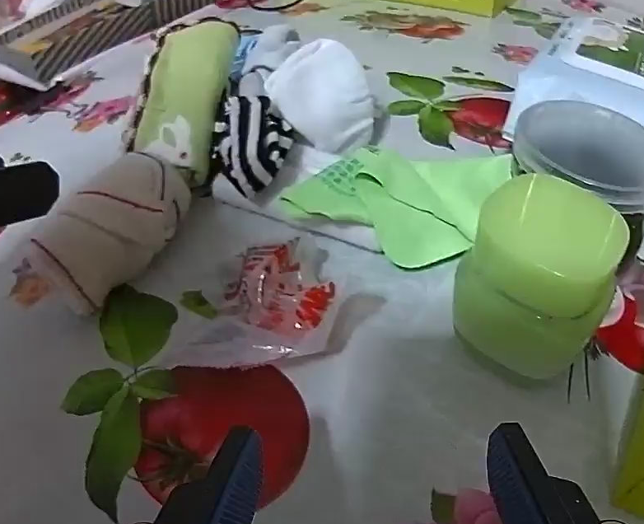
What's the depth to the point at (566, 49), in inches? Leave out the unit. 9.8
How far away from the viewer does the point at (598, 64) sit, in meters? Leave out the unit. 0.232
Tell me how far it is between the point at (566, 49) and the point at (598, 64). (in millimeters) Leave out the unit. 24
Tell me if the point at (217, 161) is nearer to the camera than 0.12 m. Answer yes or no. No
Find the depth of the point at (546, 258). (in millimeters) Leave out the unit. 139
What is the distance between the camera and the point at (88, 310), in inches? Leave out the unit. 8.0
